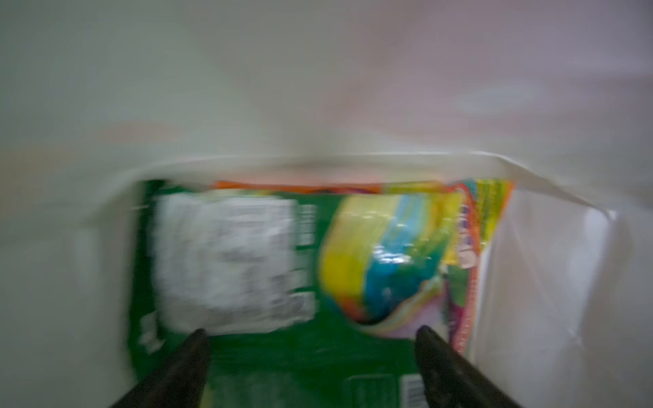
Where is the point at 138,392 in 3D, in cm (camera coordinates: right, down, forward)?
(-4.7, 4.7, 6.1)

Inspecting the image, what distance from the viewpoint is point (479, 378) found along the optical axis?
63mm

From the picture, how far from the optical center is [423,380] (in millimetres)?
85

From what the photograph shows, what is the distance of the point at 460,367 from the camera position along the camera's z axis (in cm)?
6.7

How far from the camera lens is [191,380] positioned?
7.9 cm

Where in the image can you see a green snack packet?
(283, 352)

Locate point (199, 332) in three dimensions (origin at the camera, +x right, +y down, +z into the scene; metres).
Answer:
(-0.044, 0.046, 0.089)

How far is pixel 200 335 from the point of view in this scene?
0.087m

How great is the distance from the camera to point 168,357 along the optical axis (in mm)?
72

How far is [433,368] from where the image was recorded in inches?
3.06

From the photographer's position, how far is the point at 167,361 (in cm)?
7.3
